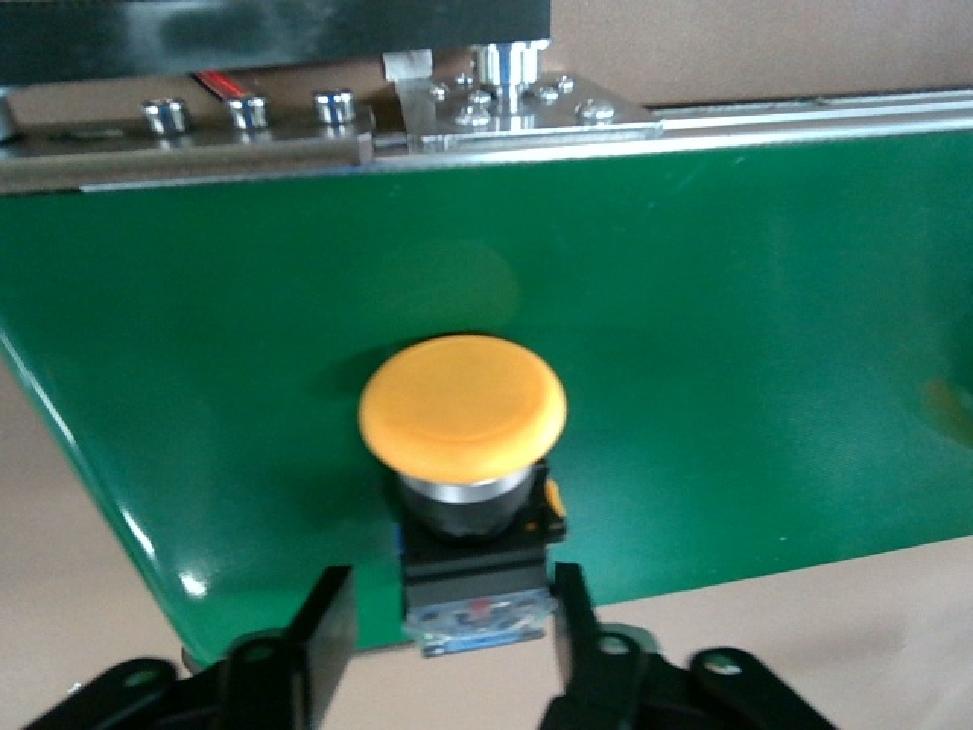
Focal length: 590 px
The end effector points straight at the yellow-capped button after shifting 5 mm right and 59 mm up.
